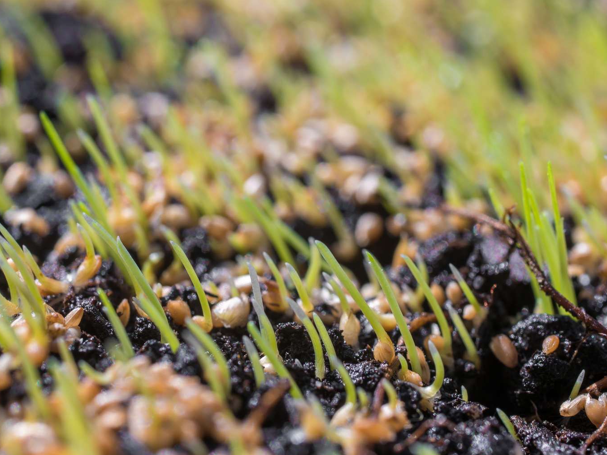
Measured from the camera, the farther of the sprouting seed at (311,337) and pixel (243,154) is pixel (243,154).
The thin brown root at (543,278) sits 82 millimetres from the camera.
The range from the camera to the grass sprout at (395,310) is 78 millimetres.
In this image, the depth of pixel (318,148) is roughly 110 millimetres.
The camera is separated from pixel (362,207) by 102 millimetres.
